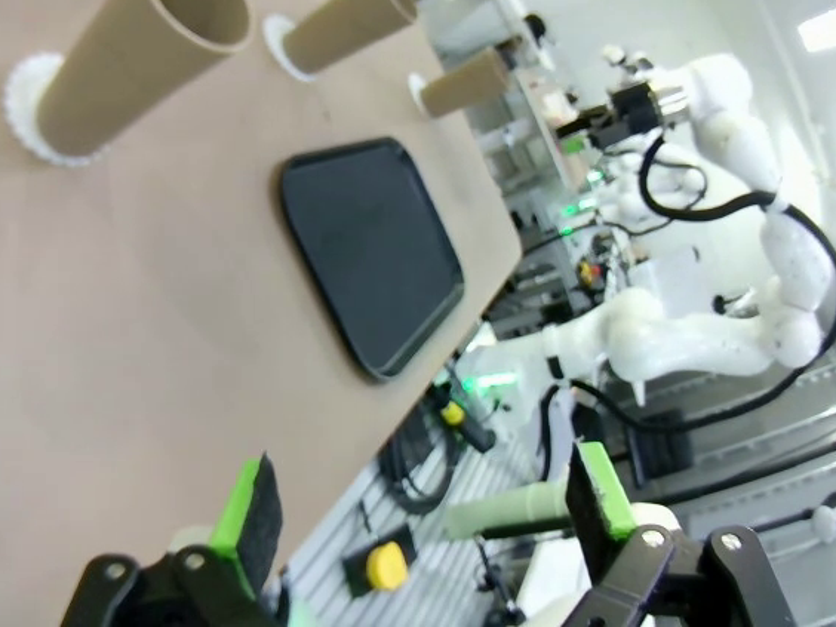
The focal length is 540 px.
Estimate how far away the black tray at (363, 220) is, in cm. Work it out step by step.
True size: about 26.3 cm
Edges: (330, 150), (421, 345)
Apparent size = sqrt((421 - 330)^2 + (345 - 150)^2) = 215 px
Depth = focal length * true size / apparent size = 540 * 26.3 / 215 = 66.1 cm
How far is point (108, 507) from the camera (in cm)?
29.1
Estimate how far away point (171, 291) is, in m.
0.39
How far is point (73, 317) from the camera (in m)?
0.32
